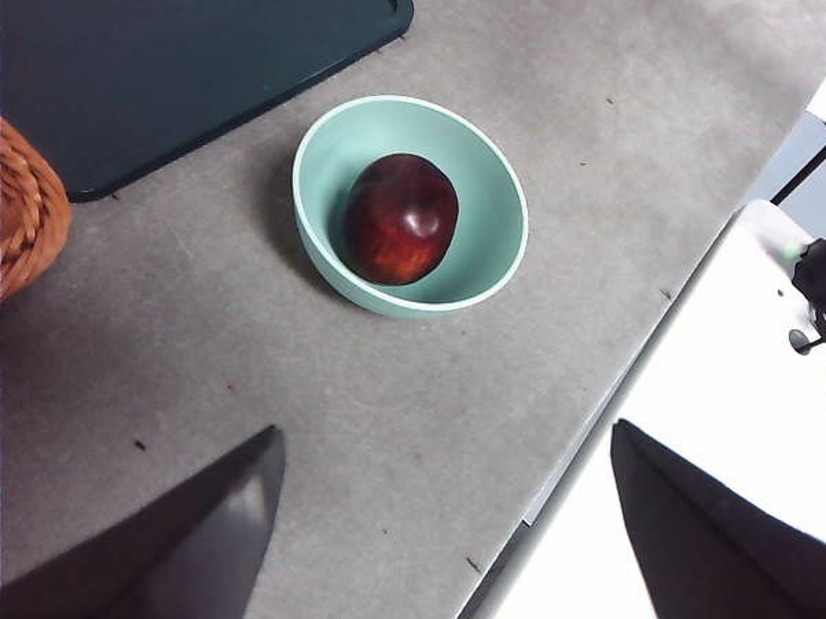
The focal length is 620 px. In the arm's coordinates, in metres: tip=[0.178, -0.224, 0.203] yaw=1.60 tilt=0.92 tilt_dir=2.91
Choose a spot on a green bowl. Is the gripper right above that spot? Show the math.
Green bowl: pixel (496, 254)
Where the gripper would land: (317, 557)
Gap right in the image: about 0.076 m
Gap up in the image: about 0.151 m
Image right, in the arm's axes = (cos(yaw), sin(yaw)) = (cos(1.60), sin(1.60)) = (-0.029, 1.000)
Image up, in the arm's axes = (-sin(yaw), cos(yaw)) = (-1.000, -0.029)
Move = gap right * image right + gap up * image up = 0.076 * (-0.029, 1.000) + 0.151 * (-1.000, -0.029) = (-0.153, 0.072) m
Goal = tip + move = (0.178, -0.224) + (-0.153, 0.072) = (0.025, -0.152) m
Distance to move = sqrt((-0.153)^2 + 0.072^2) = 0.169 m
Lined up (within 0.02 m)? 0.169 >= 0.02, so no
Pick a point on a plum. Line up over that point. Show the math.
Plum: pixel (399, 217)
Where the gripper would land: (317, 557)
Gap right in the image: about 0.014 m
Gap up in the image: about 0.143 m
Image right, in the arm's axes = (cos(yaw), sin(yaw)) = (cos(1.60), sin(1.60)) = (-0.029, 1.000)
Image up, in the arm's axes = (-sin(yaw), cos(yaw)) = (-1.000, -0.029)
Move = gap right * image right + gap up * image up = 0.014 * (-0.029, 1.000) + 0.143 * (-1.000, -0.029) = (-0.143, 0.010) m
Goal = tip + move = (0.178, -0.224) + (-0.143, 0.010) = (0.035, -0.214) m
Distance to move = sqrt((-0.143)^2 + 0.010^2) = 0.143 m
Lined up to begin with (within 0.02 m)? 0.143 >= 0.02, so no
